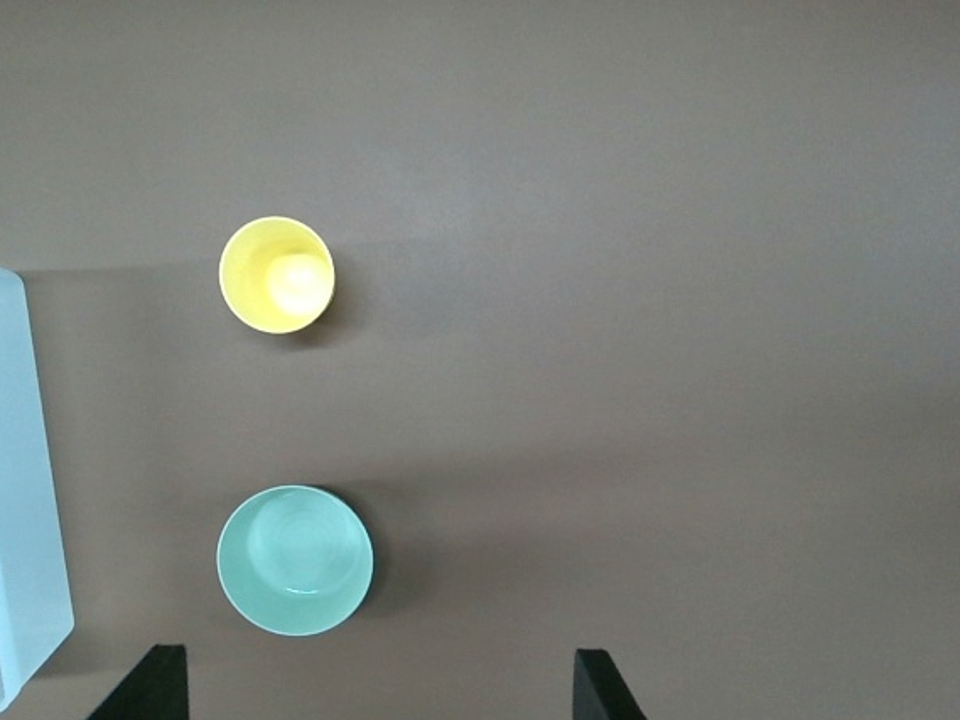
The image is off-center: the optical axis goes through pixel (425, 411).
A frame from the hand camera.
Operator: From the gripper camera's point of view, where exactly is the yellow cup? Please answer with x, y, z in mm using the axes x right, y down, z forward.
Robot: (-116, -107, 508)
